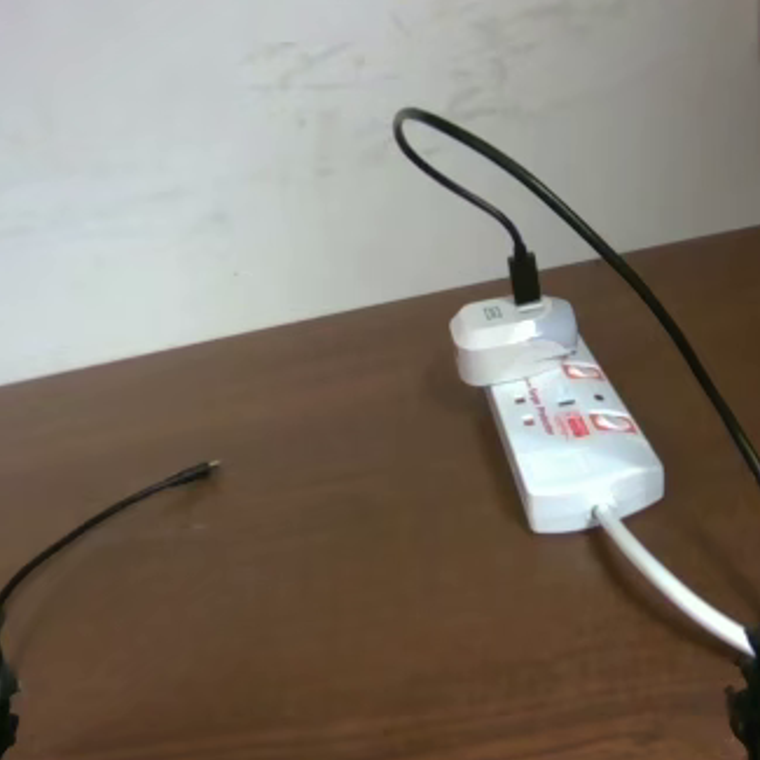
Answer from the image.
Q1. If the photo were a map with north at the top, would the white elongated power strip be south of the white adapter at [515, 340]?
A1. yes

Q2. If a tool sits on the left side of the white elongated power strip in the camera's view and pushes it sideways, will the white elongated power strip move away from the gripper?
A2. yes

